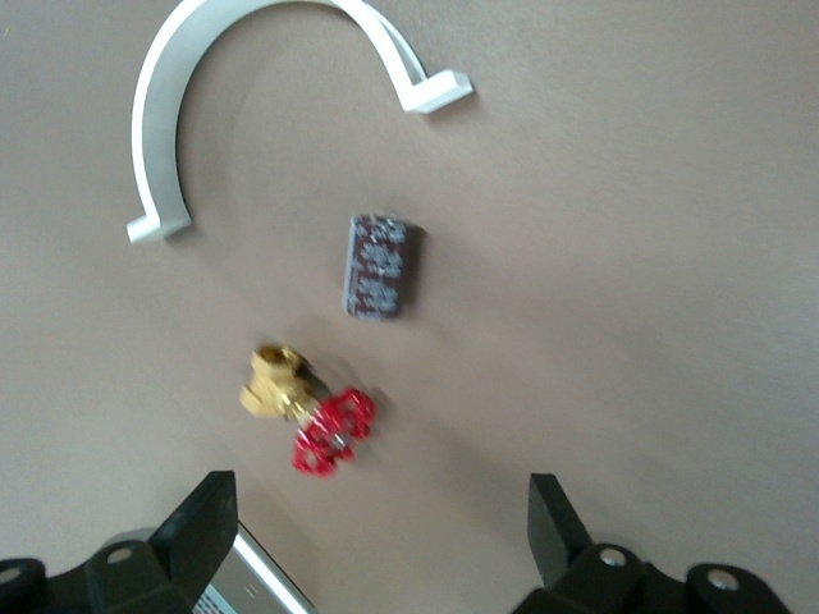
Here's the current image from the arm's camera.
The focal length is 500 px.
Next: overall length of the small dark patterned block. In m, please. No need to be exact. 0.05
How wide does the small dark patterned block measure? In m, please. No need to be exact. 0.03
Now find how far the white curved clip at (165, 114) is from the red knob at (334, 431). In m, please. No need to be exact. 0.19
